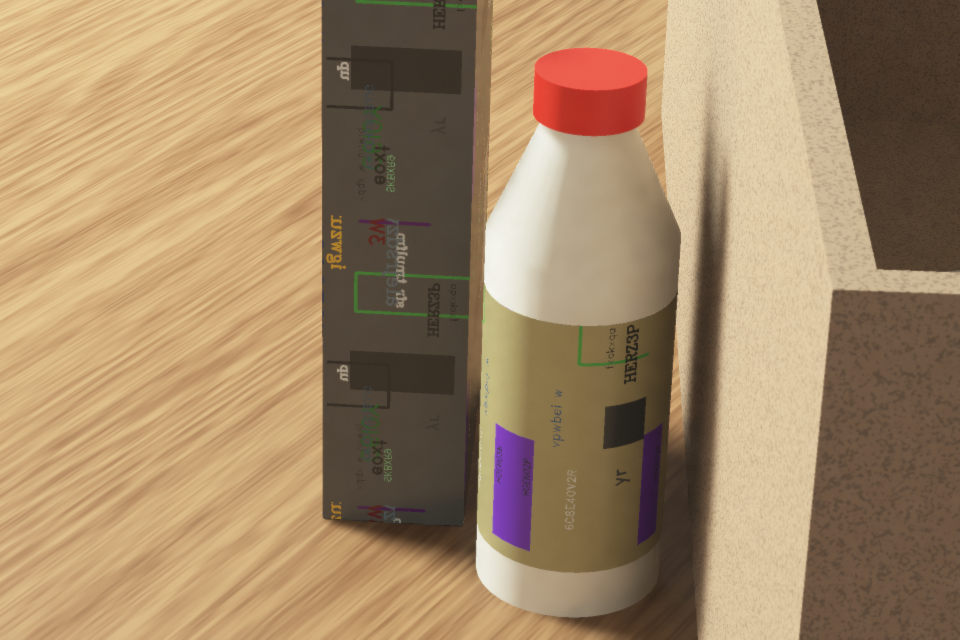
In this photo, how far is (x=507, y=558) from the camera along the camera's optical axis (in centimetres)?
74.7

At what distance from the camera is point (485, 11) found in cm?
76.2

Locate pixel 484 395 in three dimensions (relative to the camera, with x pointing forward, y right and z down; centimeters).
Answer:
(73.7, 0.1, 2.1)

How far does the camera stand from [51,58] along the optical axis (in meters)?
1.112

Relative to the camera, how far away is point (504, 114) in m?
1.070

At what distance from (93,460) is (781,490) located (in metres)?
0.350

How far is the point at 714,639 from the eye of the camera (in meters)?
0.678

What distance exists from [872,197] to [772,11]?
0.431 meters

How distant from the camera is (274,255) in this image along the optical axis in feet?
3.116

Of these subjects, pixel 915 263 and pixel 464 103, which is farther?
pixel 915 263

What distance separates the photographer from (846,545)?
46.6cm

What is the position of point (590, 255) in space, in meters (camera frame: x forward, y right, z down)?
(0.698, 0.029, -0.017)

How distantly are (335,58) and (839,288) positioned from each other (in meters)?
0.303

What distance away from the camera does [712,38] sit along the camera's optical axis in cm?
77.5

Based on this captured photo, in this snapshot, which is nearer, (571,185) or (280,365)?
(571,185)

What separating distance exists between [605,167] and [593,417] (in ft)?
0.230

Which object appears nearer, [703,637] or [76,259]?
[703,637]
